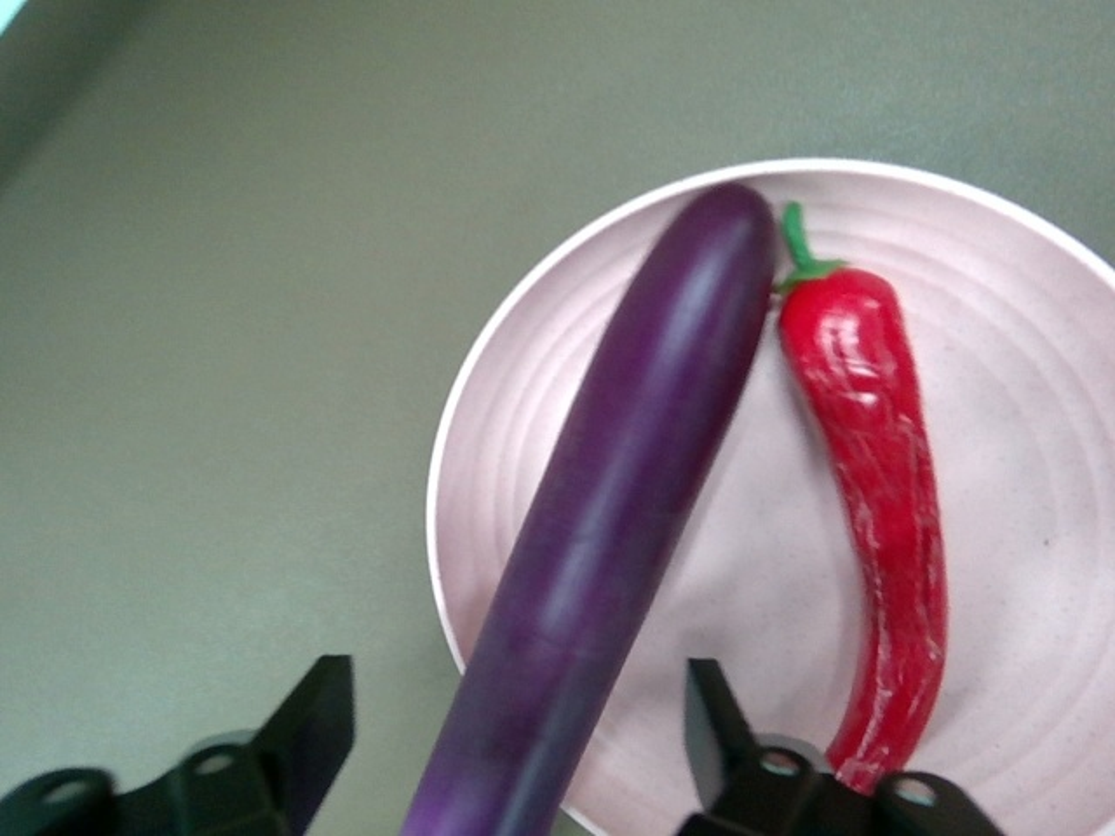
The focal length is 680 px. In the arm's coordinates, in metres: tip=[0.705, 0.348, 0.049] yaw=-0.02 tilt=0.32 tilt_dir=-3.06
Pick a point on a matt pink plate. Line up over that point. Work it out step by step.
Matt pink plate: at (1028, 314)
Where the gripper would land: (530, 668)
Offset right in the picture ~ 0.116 m
Offset up in the picture ~ 0.086 m
Picture right, in the arm's axes = (cos(yaw), sin(yaw)) = (cos(-0.02), sin(-0.02)) = (1.000, -0.020)
Picture up, in the arm's axes = (-sin(yaw), cos(yaw)) = (0.020, 1.000)
Move = offset right * picture right + offset up * picture up = 0.116 * (1.000, -0.020) + 0.086 * (0.020, 1.000) = (0.118, 0.084) m
New position = tip + move = (0.705, 0.348) + (0.118, 0.084) = (0.823, 0.432) m
Length of the move = sqrt(0.118**2 + 0.084**2) = 0.145 m
Lined up to begin with (within 0.02 m)? 0.145 >= 0.02, so no
